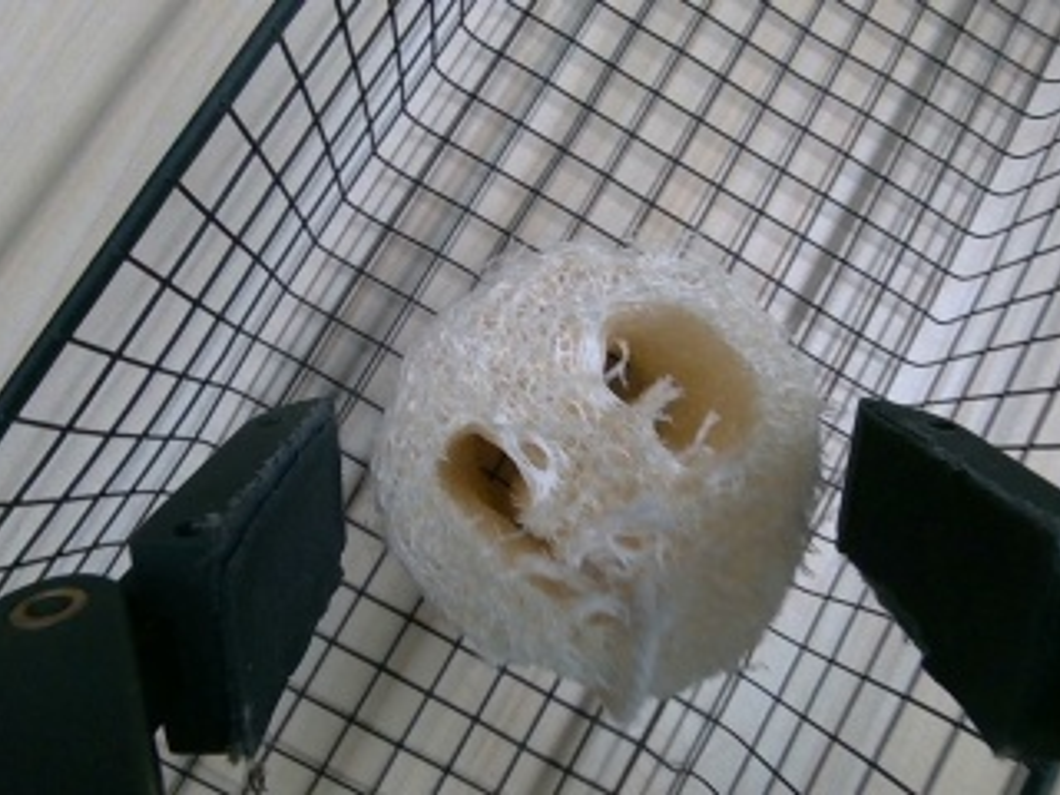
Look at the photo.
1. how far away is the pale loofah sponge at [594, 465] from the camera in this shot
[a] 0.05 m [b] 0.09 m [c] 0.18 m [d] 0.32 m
[b]
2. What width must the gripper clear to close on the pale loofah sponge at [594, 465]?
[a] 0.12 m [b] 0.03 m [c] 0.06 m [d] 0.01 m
[c]
